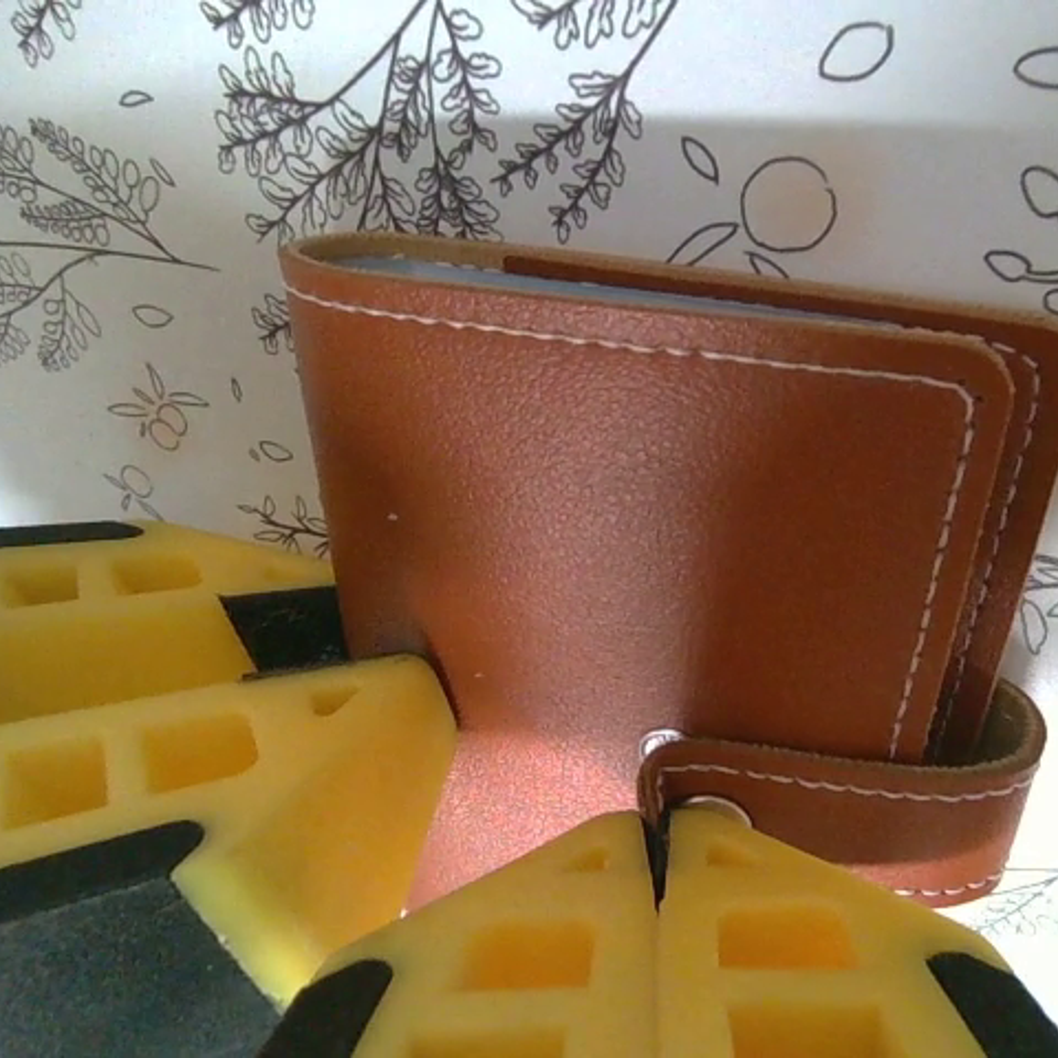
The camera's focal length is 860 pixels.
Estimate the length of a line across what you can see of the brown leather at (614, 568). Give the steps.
Real span ≈ 7.6 cm
Edges: (336, 568), (1026, 568)
Apparent span = 1026 − 336 = 690 px
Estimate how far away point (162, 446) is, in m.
0.13
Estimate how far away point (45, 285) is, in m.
0.12
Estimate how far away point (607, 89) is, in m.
0.08
